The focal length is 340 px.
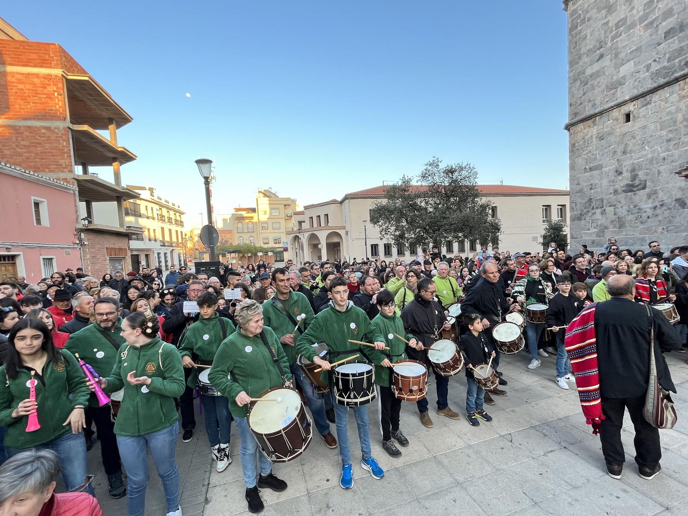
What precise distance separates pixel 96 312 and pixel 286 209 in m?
69.6

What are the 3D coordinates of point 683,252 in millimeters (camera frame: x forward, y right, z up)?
(7276, 7726, 122)

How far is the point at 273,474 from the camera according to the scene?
11.2ft

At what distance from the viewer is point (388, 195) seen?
2811 centimetres

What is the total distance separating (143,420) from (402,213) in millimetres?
25235

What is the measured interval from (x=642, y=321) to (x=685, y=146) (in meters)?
12.2

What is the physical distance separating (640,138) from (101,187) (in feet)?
93.3

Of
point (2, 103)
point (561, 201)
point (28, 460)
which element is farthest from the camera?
point (561, 201)

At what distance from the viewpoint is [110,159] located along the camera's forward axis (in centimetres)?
2578

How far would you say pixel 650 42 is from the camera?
37.9 feet

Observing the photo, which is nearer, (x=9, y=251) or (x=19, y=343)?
(x=19, y=343)

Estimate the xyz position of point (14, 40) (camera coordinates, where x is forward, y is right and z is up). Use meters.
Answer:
(19.78, -17.51, 11.54)

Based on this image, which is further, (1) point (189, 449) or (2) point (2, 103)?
(2) point (2, 103)

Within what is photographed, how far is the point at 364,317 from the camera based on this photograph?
12.5ft

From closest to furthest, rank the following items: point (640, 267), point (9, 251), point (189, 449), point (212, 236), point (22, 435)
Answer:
point (22, 435) < point (189, 449) < point (640, 267) < point (212, 236) < point (9, 251)

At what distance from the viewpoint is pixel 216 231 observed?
313 inches

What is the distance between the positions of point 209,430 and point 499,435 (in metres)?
3.38

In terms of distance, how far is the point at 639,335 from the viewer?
2.89 m

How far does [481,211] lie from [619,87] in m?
13.3

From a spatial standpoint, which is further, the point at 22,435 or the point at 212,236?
the point at 212,236

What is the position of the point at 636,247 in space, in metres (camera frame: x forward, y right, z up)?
(12.24, 11.09, 0.38)

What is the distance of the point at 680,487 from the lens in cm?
274

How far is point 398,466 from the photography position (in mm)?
3438
